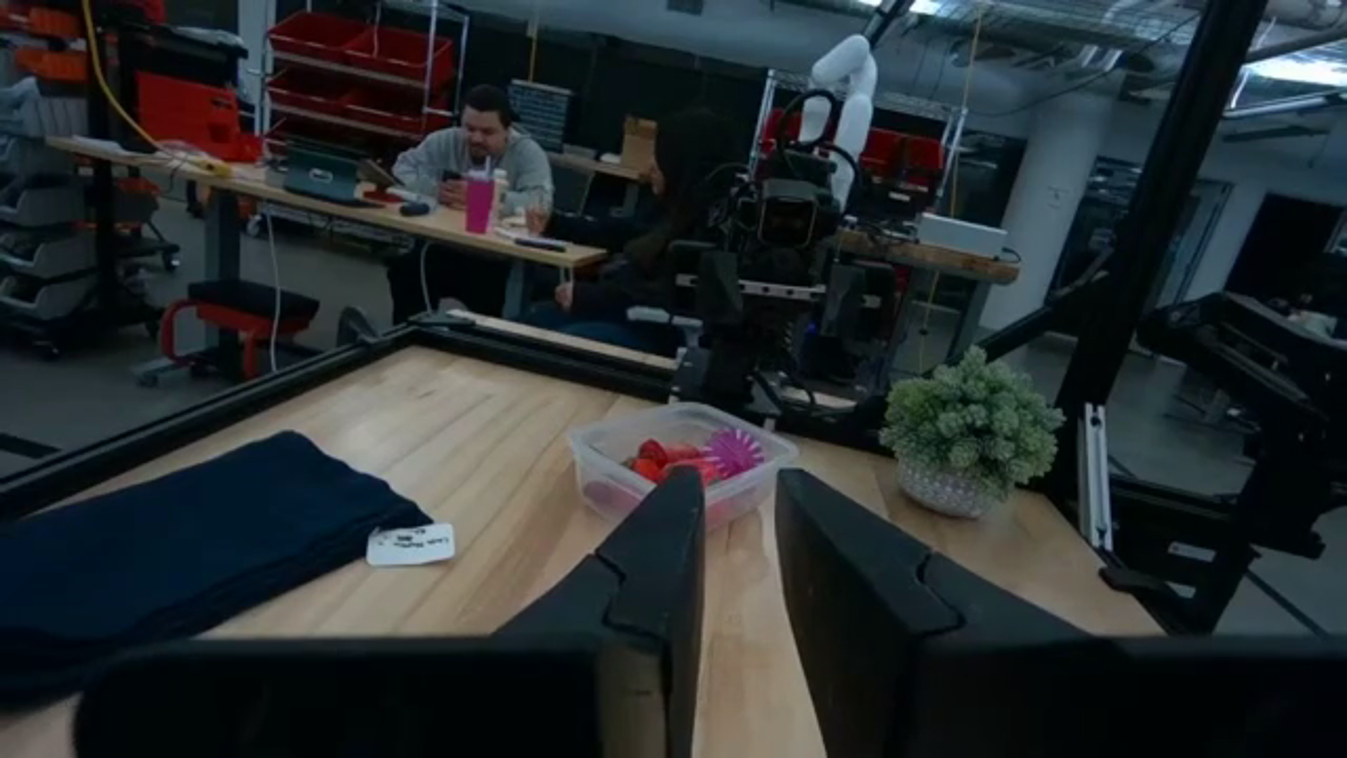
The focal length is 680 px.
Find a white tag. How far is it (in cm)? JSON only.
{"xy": [413, 546], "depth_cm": 42.3}
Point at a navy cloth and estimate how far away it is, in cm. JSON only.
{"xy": [148, 561], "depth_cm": 34.7}
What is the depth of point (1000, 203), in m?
5.133
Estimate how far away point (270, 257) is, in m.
3.440
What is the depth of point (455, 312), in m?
0.889
